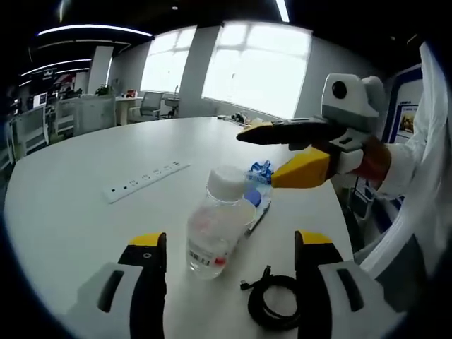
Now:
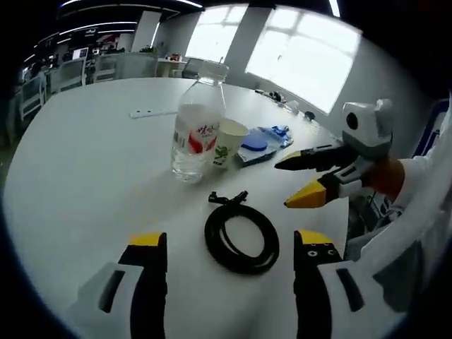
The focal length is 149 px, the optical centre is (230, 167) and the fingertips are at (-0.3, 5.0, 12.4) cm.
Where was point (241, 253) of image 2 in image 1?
[282, 316]
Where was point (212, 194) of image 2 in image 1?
[242, 284]
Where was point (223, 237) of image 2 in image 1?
[266, 310]
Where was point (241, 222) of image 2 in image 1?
[274, 290]
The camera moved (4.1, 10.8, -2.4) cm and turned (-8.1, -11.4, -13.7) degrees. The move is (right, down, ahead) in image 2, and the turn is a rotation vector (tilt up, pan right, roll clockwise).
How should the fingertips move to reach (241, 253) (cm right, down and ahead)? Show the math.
Match in image 1: (282, 316)
Lens distortion: too large to triangulate
Depth by eye: about 15.5 cm
Right of the camera: about 1.3 cm
Down from the camera: about 10.1 cm
From the fingertips = (right, down, depth) - fingertips = (1.3, 10.1, 15.5) - (-0.3, 5.0, 12.4) = (1.6, 5.1, 3.1) cm
If I closed now, would that point be between the fingertips? no
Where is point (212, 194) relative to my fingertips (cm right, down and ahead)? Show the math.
Match in image 1: (242, 284)
Lens distortion: too large to triangulate
Depth by eye: about 21.0 cm
Right of the camera = (x - centre x) * depth / focal length = (212 - 230) * 21.0 / 149 = -2.5 cm
Down from the camera = (y - centre y) * depth / focal length = (194 - 167) * 21.0 / 149 = 3.8 cm
From the fingertips = (right, down, depth) - fingertips = (-2.5, 3.8, 21.0) - (-0.3, 5.0, 12.4) = (-2.2, -1.2, 8.6) cm
If I closed now, would that point be between the fingertips? no
